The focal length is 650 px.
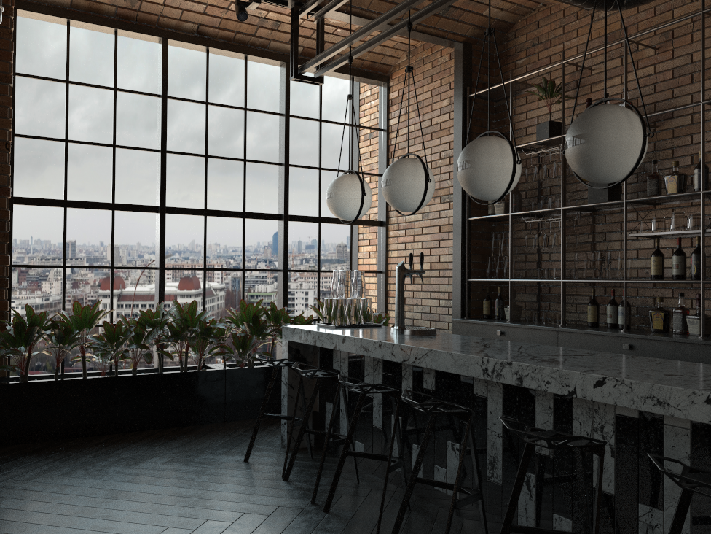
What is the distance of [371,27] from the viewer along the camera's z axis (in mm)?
4333

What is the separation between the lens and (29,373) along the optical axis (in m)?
5.34

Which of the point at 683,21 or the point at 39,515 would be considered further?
the point at 683,21

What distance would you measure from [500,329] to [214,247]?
276 cm

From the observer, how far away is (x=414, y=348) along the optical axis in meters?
3.40

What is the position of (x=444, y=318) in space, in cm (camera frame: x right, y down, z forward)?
(86, 50, 624)

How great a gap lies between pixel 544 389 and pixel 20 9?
5101 mm

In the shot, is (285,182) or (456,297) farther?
(285,182)

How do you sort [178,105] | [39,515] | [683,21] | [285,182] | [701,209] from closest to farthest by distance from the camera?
1. [39,515]
2. [701,209]
3. [683,21]
4. [178,105]
5. [285,182]

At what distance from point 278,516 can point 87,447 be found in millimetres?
2062

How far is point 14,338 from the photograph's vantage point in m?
4.83

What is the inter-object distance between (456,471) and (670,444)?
1275 mm

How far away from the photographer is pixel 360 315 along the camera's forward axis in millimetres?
4802

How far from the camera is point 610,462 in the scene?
8.53 feet

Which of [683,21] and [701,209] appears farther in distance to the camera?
[683,21]

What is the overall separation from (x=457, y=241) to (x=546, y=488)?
3430mm

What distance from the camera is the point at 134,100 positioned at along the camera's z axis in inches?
229

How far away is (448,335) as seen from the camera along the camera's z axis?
160 inches

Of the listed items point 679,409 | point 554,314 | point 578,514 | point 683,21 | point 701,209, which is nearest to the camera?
point 679,409

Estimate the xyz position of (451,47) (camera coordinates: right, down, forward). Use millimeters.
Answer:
(917, -2101, 6191)

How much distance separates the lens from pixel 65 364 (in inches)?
216

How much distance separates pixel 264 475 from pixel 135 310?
7.80 feet

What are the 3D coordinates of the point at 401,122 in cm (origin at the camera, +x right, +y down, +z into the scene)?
(50, -154, 693)
